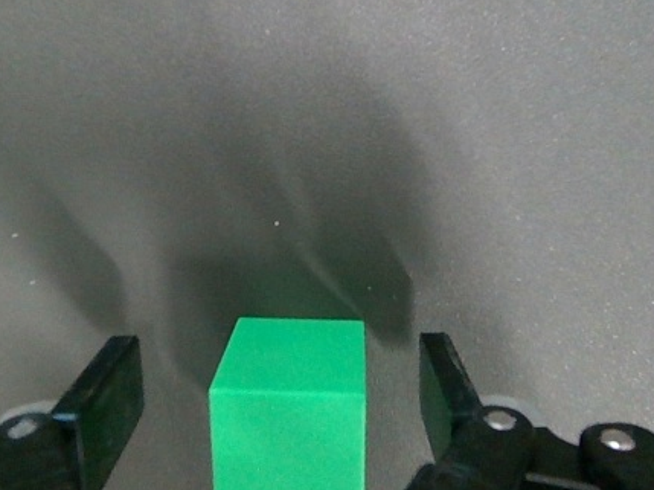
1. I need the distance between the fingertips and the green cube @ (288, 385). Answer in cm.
4.0
